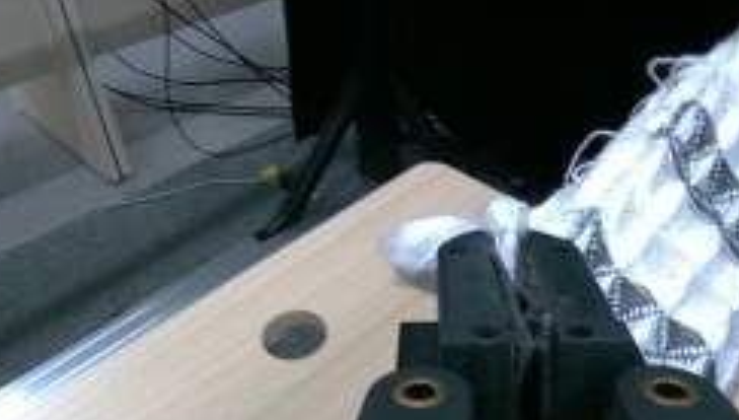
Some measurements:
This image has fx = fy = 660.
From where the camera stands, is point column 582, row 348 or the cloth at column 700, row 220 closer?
Point column 582, row 348.
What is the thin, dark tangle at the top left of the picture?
Black cables
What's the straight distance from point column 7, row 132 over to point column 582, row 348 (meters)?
Around 2.16 meters.
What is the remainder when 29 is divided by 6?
5
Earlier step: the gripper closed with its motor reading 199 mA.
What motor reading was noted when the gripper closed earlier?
The motor reading was 199 mA.
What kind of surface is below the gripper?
A light wooden tabletop
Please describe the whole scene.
A black gripper is over a light wooden table with a round hole in it, with white fluffy material at its jaws. A white and grey patterned knitted fabric with loose threads is on the right. Behind the table are a dark stand, a grey floor and some loose cables.
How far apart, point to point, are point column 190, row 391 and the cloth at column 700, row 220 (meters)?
Around 0.41 meters.
